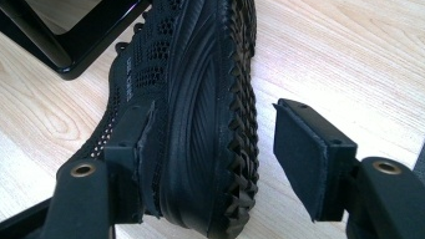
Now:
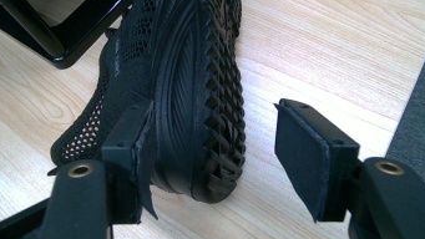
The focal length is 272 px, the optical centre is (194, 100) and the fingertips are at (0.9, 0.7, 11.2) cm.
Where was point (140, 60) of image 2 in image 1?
[155, 88]
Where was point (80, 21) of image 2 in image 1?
[88, 31]
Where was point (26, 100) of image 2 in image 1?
[30, 111]
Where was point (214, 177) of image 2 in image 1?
[233, 220]
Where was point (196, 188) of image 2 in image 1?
[212, 230]
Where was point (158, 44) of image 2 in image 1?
[176, 72]
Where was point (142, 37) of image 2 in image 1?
[158, 63]
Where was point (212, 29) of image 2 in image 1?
[235, 60]
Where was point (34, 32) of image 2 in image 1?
[41, 45]
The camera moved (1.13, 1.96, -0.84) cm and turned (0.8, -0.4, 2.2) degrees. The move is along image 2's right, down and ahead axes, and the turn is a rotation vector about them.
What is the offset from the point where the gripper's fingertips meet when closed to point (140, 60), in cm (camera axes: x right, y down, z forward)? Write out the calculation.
In image 1: (155, 88)
Lens distortion: small
Corrected for the turn = (155, 88) rotated by (-0.8, 0.4, -2.2) degrees = (157, 93)
Shift in y = 93 - 60 = 33 px
Pixels from centre = 93 - 100 = -7 px
Depth = (focal length * move down - pixels from centre * move ahead) / shift = (272 * 1.96 - (-7) * (-0.84)) / 33 = (533.12 - 5.88) / 33 = 527.24 / 33 = 16.0 cm
Right of the camera = (x - centre x) * depth / focal length = (140 - 194) * 16.0 / 272 = -3.2 cm
Down from the camera = (y - centre y) * depth / focal length = (60 - 100) * 16.0 / 272 = -2.4 cm
From the fingertips = (right, down, depth) - fingertips = (-3.2, -2.4, 16.0) - (0.9, 0.7, 11.2) = (-4.1, -3.1, 4.8) cm
If I closed now, would that point be between the fingertips? no
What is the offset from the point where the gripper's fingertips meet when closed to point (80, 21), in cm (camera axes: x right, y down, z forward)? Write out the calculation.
In image 1: (88, 31)
Lens distortion: small
Corrected for the turn = (88, 31) rotated by (-0.8, 0.4, -2.2) degrees = (88, 39)
Shift in y = 39 - 21 = 18 px
Pixels from centre = 39 - 100 = -61 px
Depth = (focal length * move down - pixels from centre * move ahead) / shift = (272 * 1.96 - (-61) * (-0.84)) / 18 = (533.12 - 51.24) / 18 = 481.88 / 18 = 26.8 cm
Right of the camera = (x - centre x) * depth / focal length = (80 - 194) * 26.8 / 272 = -11.2 cm
Down from the camera = (y - centre y) * depth / focal length = (21 - 100) * 26.8 / 272 = -7.8 cm
From the fingertips = (right, down, depth) - fingertips = (-11.2, -7.8, 26.8) - (0.9, 0.7, 11.2) = (-12.1, -8.5, 15.6) cm
If I closed now, would that point be between the fingertips? no
